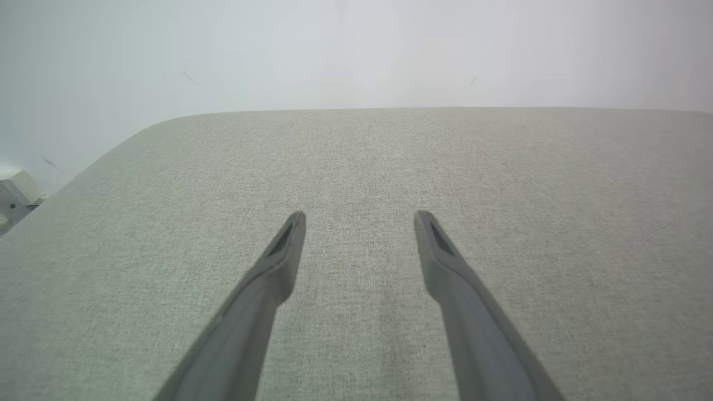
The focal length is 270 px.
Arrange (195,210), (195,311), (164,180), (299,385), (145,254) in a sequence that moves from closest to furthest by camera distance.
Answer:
(299,385), (195,311), (145,254), (195,210), (164,180)

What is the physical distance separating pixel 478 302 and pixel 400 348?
0.317 feet

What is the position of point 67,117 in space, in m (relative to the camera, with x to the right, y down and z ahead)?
(-0.686, -0.226, 0.593)

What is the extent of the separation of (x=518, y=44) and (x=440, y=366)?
64.3 centimetres

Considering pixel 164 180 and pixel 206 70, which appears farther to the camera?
pixel 206 70

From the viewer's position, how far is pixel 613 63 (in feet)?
1.780

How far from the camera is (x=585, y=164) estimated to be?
0.269 m

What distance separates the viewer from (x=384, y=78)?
574 millimetres

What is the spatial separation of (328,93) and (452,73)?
27.0cm

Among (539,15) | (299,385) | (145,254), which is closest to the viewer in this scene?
(299,385)

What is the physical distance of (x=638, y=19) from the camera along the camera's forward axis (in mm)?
490

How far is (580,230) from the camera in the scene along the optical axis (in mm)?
202

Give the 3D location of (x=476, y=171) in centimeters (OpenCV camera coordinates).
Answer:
(11.4, -4.0, 25.6)

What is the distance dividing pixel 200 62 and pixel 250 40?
11.9 centimetres

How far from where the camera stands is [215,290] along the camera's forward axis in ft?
0.570

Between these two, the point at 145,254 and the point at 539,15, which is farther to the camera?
the point at 539,15

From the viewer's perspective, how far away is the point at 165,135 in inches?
14.39

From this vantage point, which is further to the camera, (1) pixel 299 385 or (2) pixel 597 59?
(2) pixel 597 59

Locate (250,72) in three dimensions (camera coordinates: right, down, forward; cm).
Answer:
(-22.4, -29.6, 55.7)

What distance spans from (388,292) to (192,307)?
12.4cm

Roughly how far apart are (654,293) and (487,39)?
547 mm

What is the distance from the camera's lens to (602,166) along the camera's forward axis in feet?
0.872

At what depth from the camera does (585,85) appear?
0.573 metres
